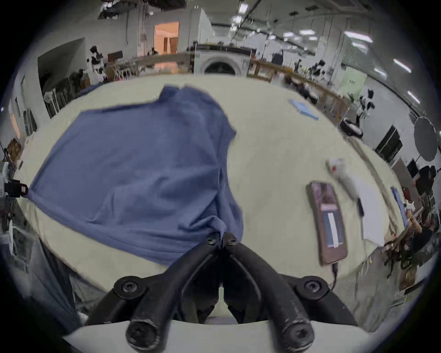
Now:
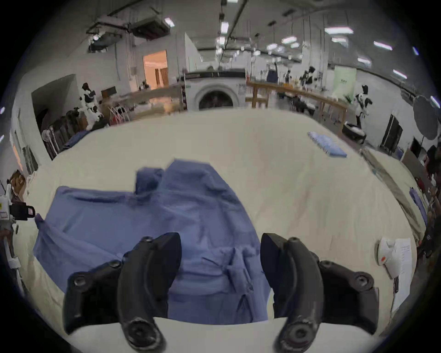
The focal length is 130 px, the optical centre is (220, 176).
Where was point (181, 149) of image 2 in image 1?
hidden
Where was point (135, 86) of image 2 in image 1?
[142, 52]
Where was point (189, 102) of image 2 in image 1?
[196, 68]
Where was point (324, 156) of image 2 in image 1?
[295, 112]
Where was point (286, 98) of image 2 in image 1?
[293, 84]
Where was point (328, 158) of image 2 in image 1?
[297, 114]
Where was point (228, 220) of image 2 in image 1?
[213, 114]
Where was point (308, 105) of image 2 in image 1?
[311, 93]
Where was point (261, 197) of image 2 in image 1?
[236, 112]
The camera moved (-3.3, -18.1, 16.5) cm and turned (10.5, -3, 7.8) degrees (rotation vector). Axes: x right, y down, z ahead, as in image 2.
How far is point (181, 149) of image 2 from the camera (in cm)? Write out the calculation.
Same point in image 1: hidden, so can't triangulate
Depth by eye ~ 39.2 cm
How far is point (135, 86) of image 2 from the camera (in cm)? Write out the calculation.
Same point in image 1: (142, 52)
Lens distortion: too large to triangulate
Depth by eye ~ 409.1 cm
